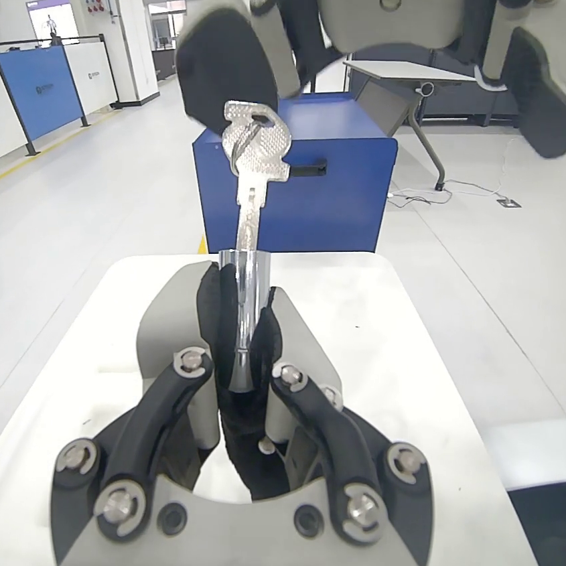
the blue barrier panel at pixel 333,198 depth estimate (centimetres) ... 68.0
